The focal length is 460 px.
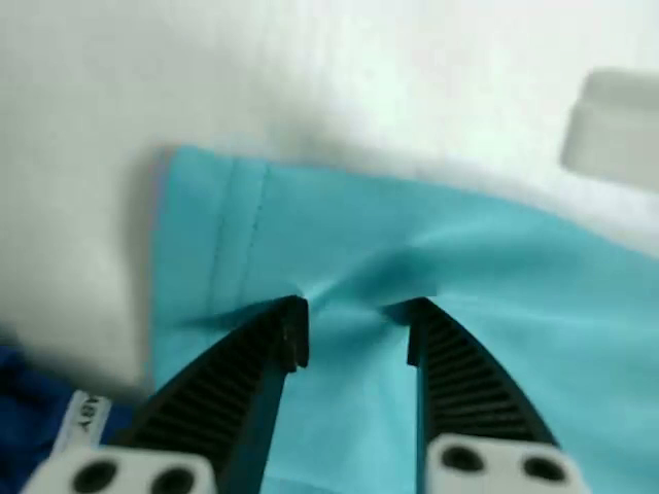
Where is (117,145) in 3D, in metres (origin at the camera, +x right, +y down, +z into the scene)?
(-0.050, -0.024, 0.111)

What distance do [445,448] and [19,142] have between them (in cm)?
11.4

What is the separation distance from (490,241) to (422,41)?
51 millimetres

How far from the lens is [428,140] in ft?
0.363

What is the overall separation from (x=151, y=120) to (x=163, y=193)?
0.69 inches

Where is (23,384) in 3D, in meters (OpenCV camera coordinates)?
(-0.087, 0.039, 0.133)

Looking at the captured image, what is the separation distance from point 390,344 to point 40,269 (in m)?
0.097

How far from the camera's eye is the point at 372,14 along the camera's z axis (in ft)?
0.325

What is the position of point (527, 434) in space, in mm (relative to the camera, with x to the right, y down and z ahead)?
(34, 33, 81)

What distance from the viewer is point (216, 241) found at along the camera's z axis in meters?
0.120

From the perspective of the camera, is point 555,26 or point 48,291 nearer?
point 555,26

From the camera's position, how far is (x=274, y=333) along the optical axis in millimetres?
115

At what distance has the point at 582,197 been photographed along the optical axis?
0.117m

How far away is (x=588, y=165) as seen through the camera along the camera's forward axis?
0.114m

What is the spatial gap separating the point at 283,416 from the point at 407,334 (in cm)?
4.6

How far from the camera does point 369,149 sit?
111mm

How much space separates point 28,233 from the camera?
0.120 metres

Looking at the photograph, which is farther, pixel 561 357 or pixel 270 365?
pixel 561 357

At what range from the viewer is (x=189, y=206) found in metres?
0.116

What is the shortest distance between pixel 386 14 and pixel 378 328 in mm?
78

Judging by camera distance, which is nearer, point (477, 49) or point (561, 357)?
point (477, 49)
